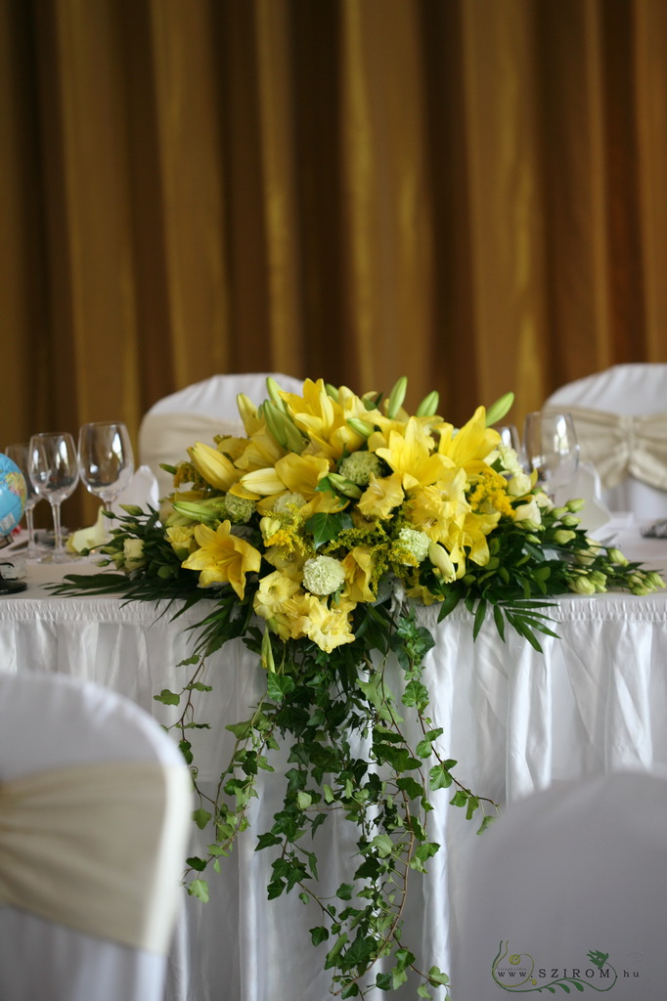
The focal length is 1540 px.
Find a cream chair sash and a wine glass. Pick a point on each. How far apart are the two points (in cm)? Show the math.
Cream chair sash: at (180, 433), depth ≈ 378.4 cm
Wine glass: at (54, 478), depth ≈ 271.9 cm
Gap across the image ≈ 17.2 cm
Depth gap = 378.4 − 271.9 = 106.5 cm
Total distance = √(gap across the image² + depth gap²) = √(17.2² + 106.5²) = 107.9 cm
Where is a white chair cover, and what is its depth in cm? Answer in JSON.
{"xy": [200, 416], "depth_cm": 379.8}
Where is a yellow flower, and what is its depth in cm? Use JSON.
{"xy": [327, 417], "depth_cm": 227.0}
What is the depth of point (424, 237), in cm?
495.8
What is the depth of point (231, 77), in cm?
500.8
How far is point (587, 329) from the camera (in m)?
4.81
